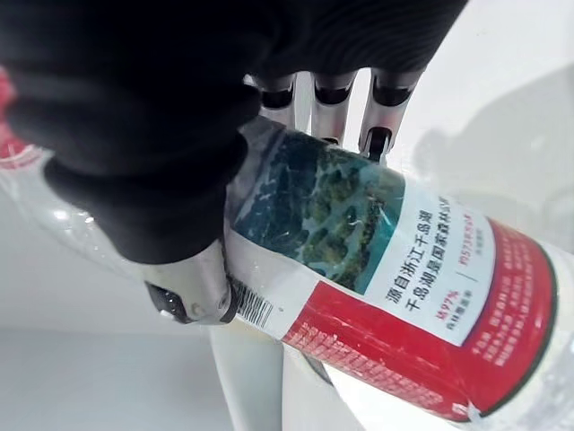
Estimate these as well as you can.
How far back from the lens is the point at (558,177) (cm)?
It's about 13 cm away.
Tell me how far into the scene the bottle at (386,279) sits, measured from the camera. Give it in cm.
Maybe 7 cm.
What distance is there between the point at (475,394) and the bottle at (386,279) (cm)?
The distance is about 4 cm.
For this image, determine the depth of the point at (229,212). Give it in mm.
The camera is 77 mm from the point at (229,212).
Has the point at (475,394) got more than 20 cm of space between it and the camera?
no
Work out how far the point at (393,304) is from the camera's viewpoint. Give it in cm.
7 cm or so.
